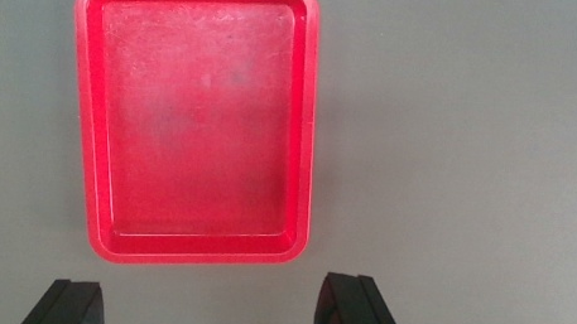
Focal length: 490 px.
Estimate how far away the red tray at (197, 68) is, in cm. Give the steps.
True size ≈ 26.5 cm
Edge pixels: (81, 121), (313, 121)
Size in the image = 313 − 81 = 232 px
Depth = focal length × true size / size in the image = 490 × 26.5 / 232 = 56.0 cm
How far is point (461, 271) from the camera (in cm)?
64.4
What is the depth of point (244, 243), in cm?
61.1
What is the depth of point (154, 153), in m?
0.592
